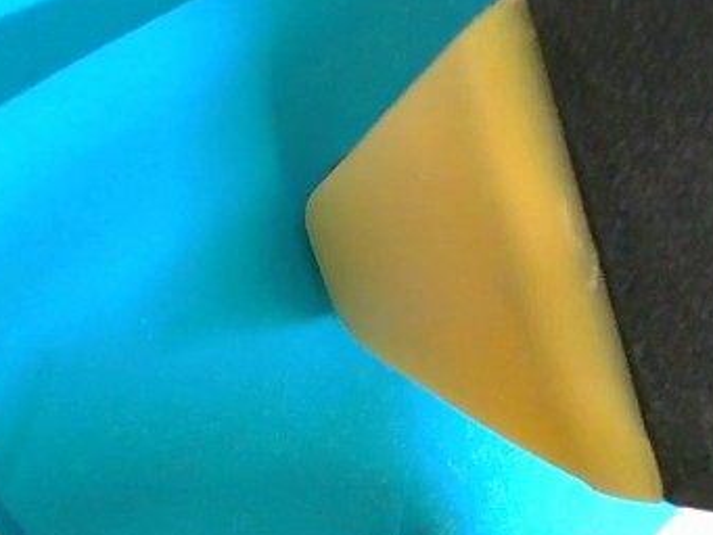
Looking at this photo, what's the depth of the sheet at (x=118, y=304)? (in centimetres) A rough figure will do. Answer in JSON. Answer: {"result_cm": 8}
Calculate the distance from point (x=235, y=285) to the sheet at (x=118, y=304). (in centimetres) A rough figure will do. Answer in JSON. Answer: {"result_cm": 1}
Distance of point (x=76, y=467) from the lens? (in centimetres) A rough figure will do. Answer in JSON. Answer: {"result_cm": 8}
Distance of point (x=235, y=285) from the lens? (in centimetres) A rough figure will do. Answer in JSON. Answer: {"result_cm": 9}
Could you estimate how far point (x=180, y=199) is from the camera? (in centimetres) A rough figure will do. Answer in JSON. Answer: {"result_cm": 8}
Please tell me the depth of point (x=55, y=406) as seen from the camera. (in centimetres) A rough figure will do. Answer in JSON. Answer: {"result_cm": 8}
